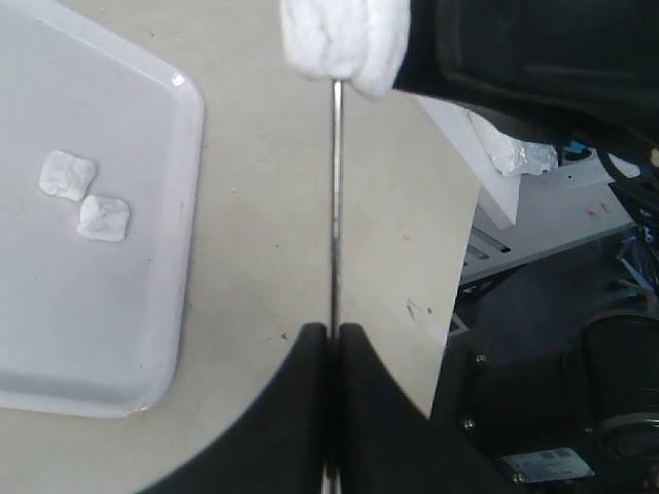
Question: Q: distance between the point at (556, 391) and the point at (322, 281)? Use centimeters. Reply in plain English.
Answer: Just about 19.2 cm.

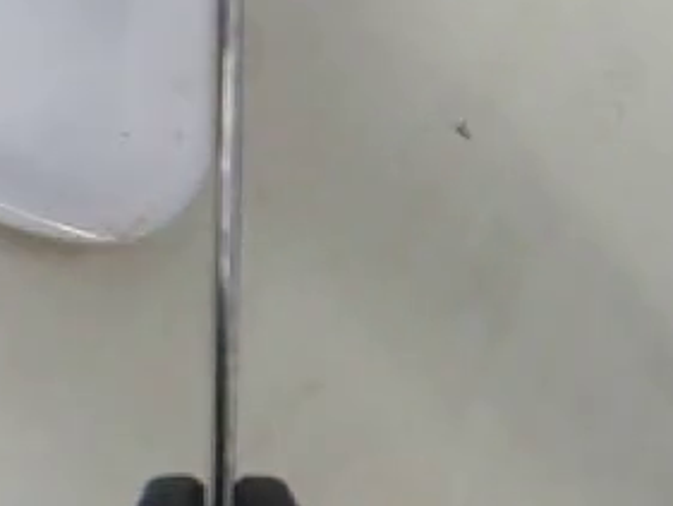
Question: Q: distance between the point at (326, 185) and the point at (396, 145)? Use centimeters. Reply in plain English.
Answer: Just about 2.8 cm.

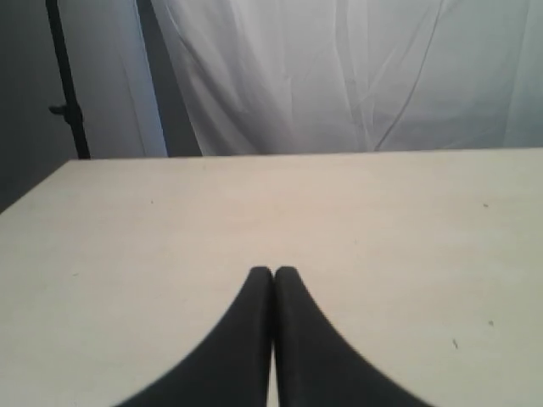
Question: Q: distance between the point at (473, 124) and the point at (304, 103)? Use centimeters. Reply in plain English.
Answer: Just about 31.0 cm.

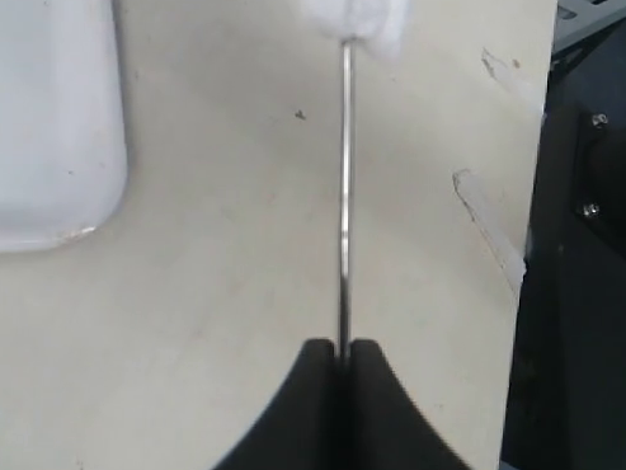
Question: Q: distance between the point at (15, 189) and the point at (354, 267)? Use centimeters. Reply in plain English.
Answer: Just about 13.4 cm.

